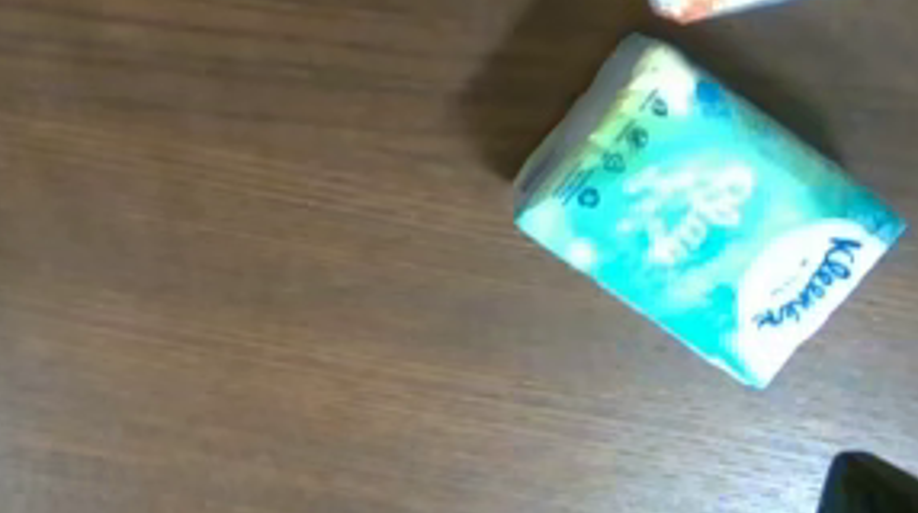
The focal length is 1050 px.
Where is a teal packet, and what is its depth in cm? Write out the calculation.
Location: (675, 193)
Opposite edges: (567, 118), (836, 309)
Apparent size = sqrt((836 - 567)^2 + (309 - 118)^2) = 330 px
Physical size: about 7.6 cm
Distance = focal length * physical size / apparent size = 1050 * 7.6 / 330 = 24.2 cm
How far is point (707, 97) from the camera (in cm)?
22.9
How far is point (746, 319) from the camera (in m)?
0.243
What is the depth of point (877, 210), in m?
0.234
